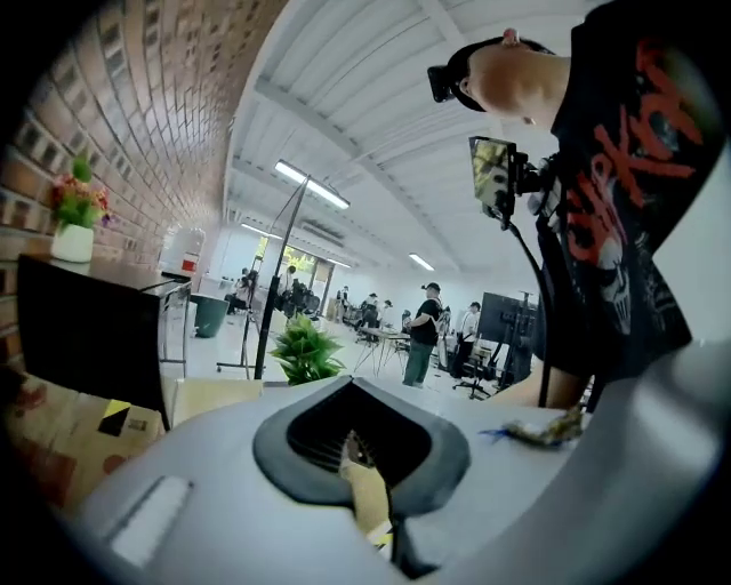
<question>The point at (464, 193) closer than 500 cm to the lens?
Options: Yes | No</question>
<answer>Yes</answer>
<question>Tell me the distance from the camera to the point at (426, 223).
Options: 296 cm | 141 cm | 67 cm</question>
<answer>296 cm</answer>
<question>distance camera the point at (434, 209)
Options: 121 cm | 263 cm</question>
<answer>263 cm</answer>
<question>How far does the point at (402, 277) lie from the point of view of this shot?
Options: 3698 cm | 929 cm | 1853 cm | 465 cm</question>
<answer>465 cm</answer>
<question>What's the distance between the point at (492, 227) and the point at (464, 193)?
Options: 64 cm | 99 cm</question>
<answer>99 cm</answer>
